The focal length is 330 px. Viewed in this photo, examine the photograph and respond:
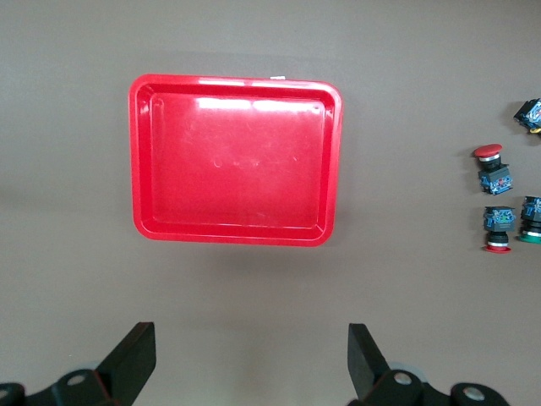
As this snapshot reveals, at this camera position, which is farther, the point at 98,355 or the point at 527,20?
the point at 98,355

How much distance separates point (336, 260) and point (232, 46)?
396 millimetres

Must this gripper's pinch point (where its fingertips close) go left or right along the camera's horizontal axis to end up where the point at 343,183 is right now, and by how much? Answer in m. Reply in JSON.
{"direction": "right", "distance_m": 0.130}

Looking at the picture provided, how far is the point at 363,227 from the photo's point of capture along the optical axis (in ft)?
1.876

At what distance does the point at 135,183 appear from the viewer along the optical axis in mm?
528

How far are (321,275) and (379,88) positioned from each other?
1.086 feet

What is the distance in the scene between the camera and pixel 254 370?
2.063ft

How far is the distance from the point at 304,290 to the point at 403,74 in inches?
15.77

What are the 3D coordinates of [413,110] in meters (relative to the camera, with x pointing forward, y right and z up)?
(0.532, 0.230, 0.157)

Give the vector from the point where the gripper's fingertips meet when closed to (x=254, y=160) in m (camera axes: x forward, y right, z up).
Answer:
(0.383, -0.022, 0.139)

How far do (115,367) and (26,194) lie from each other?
0.586 metres

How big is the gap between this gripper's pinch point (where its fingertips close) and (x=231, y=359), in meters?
0.519

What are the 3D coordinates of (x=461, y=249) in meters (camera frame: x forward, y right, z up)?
(0.580, 0.335, -0.076)

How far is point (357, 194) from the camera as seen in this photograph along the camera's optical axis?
0.560m

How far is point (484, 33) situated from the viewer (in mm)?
508

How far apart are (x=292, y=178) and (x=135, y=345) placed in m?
0.444

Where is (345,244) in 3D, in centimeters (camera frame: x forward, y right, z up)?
(57.7, 12.7, -6.6)

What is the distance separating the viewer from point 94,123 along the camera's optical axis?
53.7 centimetres

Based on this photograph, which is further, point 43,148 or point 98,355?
point 98,355

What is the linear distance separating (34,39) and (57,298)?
441 mm

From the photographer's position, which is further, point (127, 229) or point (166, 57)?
point (127, 229)

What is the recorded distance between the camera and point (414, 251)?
1.904 ft

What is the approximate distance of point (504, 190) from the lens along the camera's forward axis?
53.2 cm

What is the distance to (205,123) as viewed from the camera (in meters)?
0.535

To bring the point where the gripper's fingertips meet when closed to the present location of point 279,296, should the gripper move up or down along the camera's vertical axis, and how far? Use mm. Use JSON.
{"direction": "down", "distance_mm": 102}
